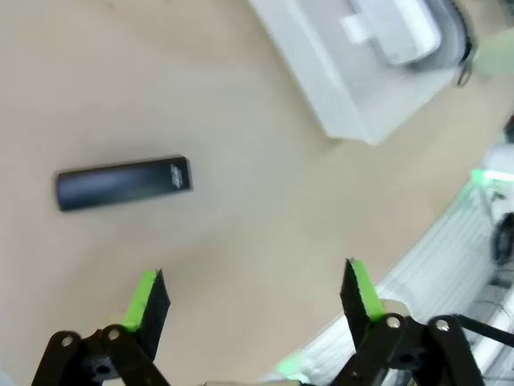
Query: How wide is the stapler at 124,182 from the gripper's point of view? I need it in mm. Digits only.
Result: 30
Query: Would you say the stapler at 124,182 or the basket at 318,91 is farther from the camera?
Result: basket
Query: How far is the basket at 318,91 from the stapler at 124,182? I need it in mm. Digits only.
Result: 206
